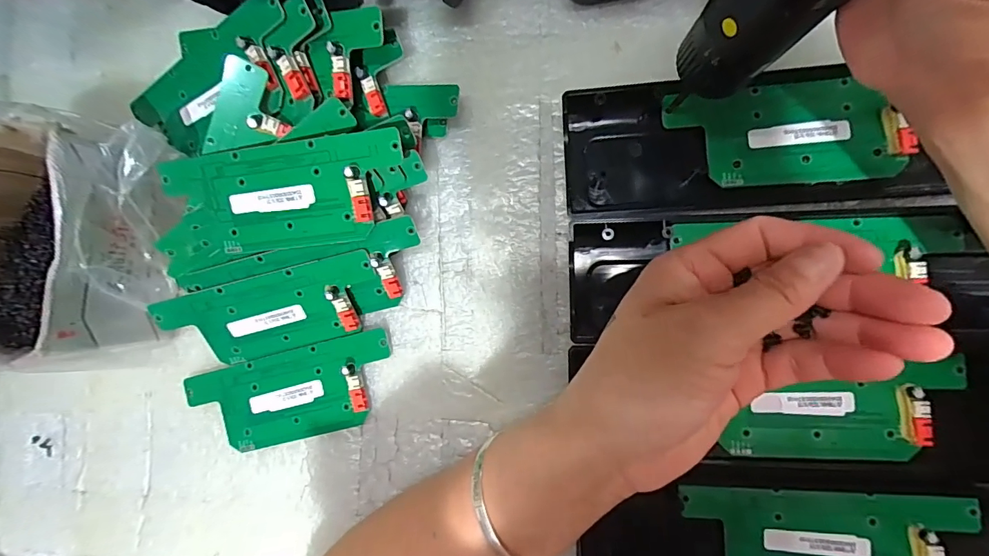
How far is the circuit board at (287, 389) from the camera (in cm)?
27.3
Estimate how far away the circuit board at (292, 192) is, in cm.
24.0
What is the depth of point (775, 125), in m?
0.229
